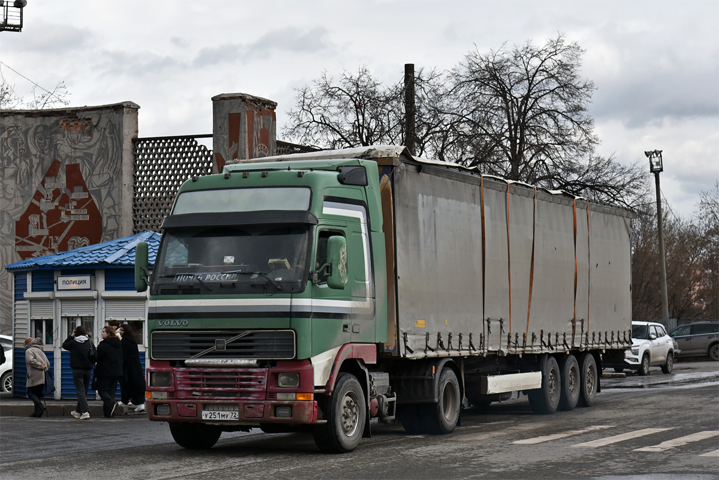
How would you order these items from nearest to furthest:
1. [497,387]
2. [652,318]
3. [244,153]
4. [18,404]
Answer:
[497,387]
[18,404]
[244,153]
[652,318]

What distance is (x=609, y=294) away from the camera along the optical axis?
2028cm

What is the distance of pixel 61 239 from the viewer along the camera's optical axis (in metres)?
26.0

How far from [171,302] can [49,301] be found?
11.0 m

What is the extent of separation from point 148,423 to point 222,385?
6.24 meters

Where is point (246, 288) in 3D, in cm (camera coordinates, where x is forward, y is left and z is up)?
(1115, 127, -55)

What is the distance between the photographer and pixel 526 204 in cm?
1686

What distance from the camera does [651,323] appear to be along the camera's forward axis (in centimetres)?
3212

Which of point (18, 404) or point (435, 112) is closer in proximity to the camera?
point (18, 404)

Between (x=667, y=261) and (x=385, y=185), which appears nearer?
(x=385, y=185)

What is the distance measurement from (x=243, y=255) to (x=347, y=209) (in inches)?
58.5

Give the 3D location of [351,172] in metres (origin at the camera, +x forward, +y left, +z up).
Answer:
(12.29, 0.10, 0.84)

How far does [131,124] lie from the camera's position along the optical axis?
25812 millimetres

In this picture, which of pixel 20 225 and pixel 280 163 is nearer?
pixel 280 163

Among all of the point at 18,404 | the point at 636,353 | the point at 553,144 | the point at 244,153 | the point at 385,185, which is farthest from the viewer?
the point at 553,144

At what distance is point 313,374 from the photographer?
11078 mm

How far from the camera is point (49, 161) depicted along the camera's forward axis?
86.4 feet

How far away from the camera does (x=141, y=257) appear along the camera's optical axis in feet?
39.9

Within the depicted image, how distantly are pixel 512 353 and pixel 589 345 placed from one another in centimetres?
381

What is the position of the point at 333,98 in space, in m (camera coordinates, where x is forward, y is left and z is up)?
(34.75, 0.91, 4.95)

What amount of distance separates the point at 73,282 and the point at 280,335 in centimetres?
1126

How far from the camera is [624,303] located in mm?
21297

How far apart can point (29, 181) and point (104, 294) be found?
715 cm
